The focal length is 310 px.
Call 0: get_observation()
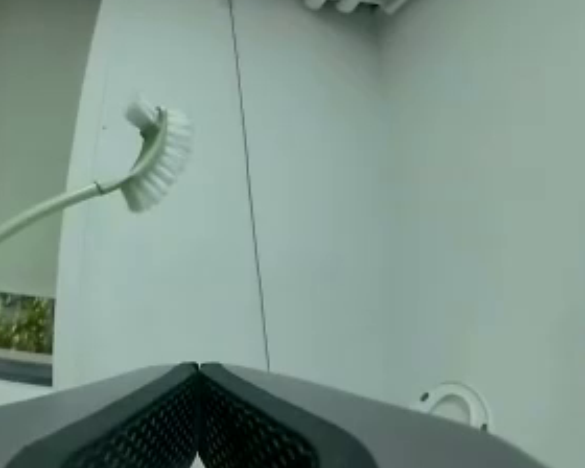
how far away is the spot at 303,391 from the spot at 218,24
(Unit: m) about 1.59 m
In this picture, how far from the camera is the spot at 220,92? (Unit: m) about 1.26 m
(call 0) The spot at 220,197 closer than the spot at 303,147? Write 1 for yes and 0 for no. 1
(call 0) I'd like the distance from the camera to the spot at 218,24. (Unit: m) about 1.27 m
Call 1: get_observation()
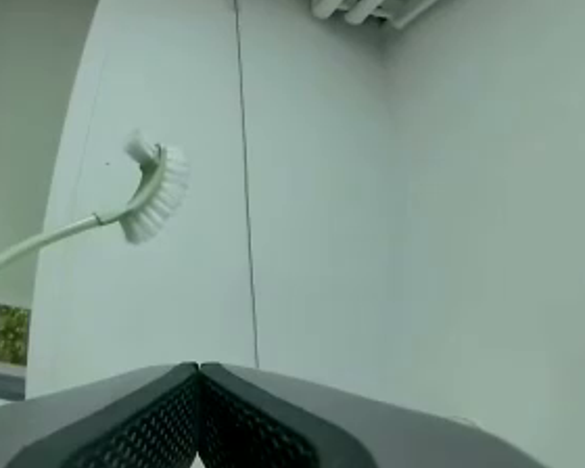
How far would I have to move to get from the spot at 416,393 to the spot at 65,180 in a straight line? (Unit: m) about 1.67 m
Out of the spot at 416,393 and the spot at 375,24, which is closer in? the spot at 416,393
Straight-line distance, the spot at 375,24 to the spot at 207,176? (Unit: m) about 1.43 m
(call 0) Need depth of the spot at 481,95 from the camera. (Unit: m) about 1.20 m
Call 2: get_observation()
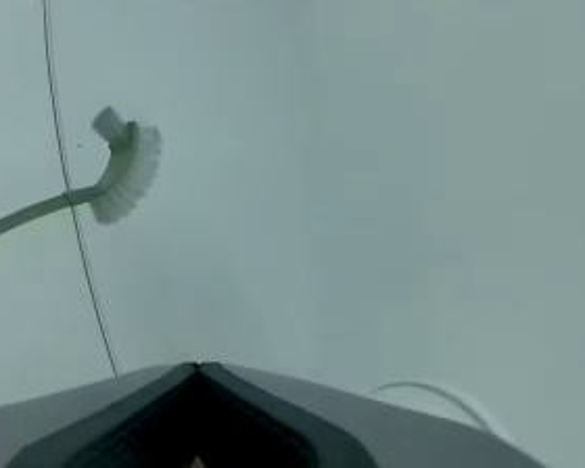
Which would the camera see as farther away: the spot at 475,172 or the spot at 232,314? the spot at 232,314
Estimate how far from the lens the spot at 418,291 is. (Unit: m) about 0.73 m
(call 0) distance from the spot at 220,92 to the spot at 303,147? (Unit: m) about 0.45 m
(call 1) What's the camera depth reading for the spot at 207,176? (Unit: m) about 1.14 m
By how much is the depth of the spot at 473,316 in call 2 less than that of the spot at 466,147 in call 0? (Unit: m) 0.66 m
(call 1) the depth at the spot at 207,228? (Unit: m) about 1.13 m
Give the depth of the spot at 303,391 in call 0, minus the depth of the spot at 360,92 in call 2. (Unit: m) -0.71 m
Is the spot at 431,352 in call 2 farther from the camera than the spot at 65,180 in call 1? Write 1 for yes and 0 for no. 0
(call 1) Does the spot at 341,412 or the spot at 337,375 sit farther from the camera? the spot at 337,375
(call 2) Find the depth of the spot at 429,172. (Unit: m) about 0.69 m
